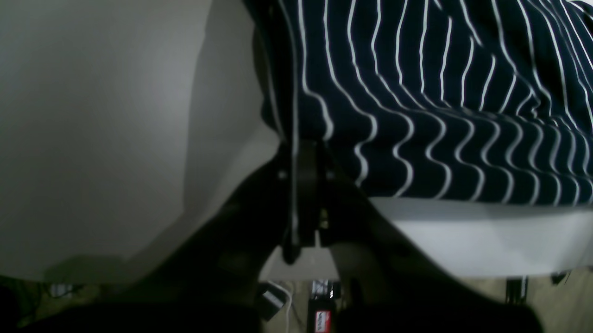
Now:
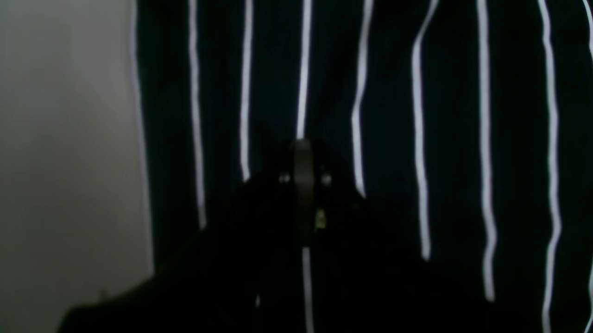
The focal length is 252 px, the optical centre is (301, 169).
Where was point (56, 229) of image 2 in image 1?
[97, 136]
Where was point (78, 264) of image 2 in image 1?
[109, 165]
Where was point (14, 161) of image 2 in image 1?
[76, 78]
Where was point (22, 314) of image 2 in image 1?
[25, 207]
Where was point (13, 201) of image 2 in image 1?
[61, 108]
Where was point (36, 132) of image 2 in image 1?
[107, 63]
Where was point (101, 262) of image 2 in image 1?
[131, 166]
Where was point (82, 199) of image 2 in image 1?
[130, 117]
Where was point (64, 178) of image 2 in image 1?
[120, 100]
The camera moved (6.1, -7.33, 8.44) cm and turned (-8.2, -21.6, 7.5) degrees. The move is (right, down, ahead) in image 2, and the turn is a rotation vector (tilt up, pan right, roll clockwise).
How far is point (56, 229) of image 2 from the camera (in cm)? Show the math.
Match in image 1: (97, 136)
Lens distortion: small
With the camera's turn undone = (97, 136) rotated by (8.2, 21.6, -7.5) degrees = (216, 125)
Disparity in x = 216 - 56 = 160 px
Pixels from centre = 216 - 301 = -85 px
Depth = (focal length * move right - pixels from centre * move ahead) / disparity = (252 * 6.1 - (-85) * 8.44) / 160 = (1537.2 - (-717.4)) / 160 = 2254.6 / 160 = 14.1 cm
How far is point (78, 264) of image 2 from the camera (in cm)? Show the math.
Match in image 1: (109, 165)
Lens distortion: small
With the camera's turn undone = (109, 165) rotated by (8.2, 21.6, -7.5) degrees = (228, 148)
Disparity in x = 228 - 78 = 150 px
Pixels from centre = 228 - 301 = -73 px
Depth = (focal length * move right - pixels from centre * move ahead) / disparity = (252 * 6.1 - (-73) * 8.44) / 150 = (1537.2 - (-616.12)) / 150 = 2153.32 / 150 = 14.4 cm
